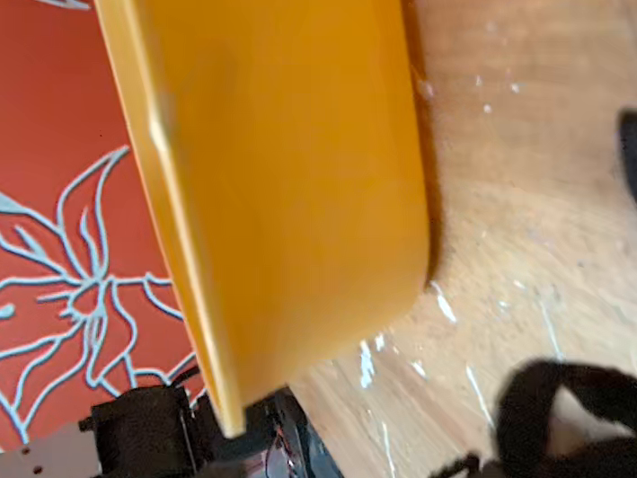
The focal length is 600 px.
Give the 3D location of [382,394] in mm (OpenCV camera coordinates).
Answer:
(31, 63, 278)

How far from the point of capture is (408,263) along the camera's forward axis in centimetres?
17.3

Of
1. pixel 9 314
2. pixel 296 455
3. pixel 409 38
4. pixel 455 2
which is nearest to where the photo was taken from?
pixel 455 2

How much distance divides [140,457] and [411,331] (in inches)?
14.59

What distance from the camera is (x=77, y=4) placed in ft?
2.56

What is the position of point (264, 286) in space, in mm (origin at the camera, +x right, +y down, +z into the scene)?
(-11, 9, 151)

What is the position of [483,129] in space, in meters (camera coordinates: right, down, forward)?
(0.039, -0.024, 0.137)

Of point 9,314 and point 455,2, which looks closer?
point 455,2

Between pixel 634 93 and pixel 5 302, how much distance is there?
0.85 metres

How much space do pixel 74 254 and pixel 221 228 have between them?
746 millimetres

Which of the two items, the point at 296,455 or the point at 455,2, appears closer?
the point at 455,2

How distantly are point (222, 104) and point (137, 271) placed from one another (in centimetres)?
75.8

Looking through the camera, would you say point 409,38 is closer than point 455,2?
No

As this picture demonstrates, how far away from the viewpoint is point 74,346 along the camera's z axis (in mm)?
864

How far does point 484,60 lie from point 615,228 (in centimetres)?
4.7

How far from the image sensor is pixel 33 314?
84.2 cm

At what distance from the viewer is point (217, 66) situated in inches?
5.23

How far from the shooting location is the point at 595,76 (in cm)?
9.6

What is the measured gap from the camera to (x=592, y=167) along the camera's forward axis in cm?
10.4

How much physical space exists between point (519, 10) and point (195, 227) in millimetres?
79

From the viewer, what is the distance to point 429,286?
0.631ft

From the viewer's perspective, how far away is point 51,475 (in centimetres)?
51.7

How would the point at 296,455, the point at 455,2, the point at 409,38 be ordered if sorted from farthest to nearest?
the point at 296,455
the point at 409,38
the point at 455,2
